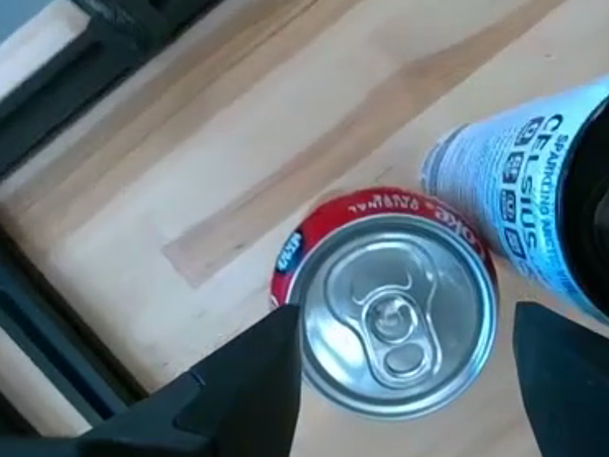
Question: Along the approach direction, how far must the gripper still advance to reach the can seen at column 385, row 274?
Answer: approximately 0.026 metres

